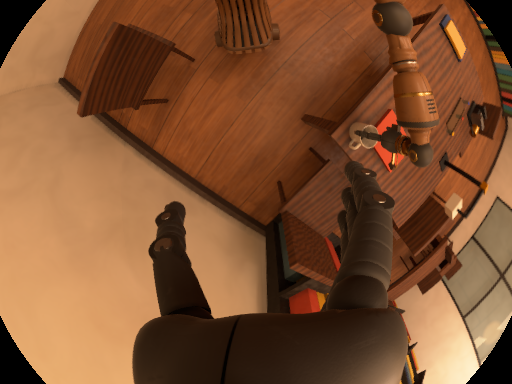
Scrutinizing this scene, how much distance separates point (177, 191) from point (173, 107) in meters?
0.728

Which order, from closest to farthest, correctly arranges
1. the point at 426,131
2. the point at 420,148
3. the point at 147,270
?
1. the point at 426,131
2. the point at 420,148
3. the point at 147,270

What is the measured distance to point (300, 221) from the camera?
3.797ft

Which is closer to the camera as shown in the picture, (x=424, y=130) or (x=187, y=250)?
(x=424, y=130)

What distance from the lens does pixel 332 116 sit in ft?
4.037

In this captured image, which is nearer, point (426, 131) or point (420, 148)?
point (426, 131)

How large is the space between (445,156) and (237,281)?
167.0cm

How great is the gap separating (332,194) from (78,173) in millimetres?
1772

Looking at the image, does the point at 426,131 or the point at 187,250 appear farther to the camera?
the point at 187,250

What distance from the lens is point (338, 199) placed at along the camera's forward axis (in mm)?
1092

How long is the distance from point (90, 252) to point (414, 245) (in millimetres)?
2005

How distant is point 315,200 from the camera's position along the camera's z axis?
1.099 m

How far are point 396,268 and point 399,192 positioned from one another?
2998mm

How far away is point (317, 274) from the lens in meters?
0.796

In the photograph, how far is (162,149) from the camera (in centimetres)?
139.5

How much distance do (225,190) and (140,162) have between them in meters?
0.841

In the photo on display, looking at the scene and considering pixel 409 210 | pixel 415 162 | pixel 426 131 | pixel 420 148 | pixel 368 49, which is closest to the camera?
pixel 426 131

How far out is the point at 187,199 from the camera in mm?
1390

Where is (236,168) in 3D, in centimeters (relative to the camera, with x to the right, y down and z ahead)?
(-17.0, -20.5, 148.2)

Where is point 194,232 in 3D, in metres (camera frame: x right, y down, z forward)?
(-0.456, 0.300, 1.191)

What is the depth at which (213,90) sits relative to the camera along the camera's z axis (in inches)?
45.62

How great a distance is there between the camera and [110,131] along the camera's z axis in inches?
46.61

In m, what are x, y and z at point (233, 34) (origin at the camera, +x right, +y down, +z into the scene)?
(-0.135, -0.943, 0.713)
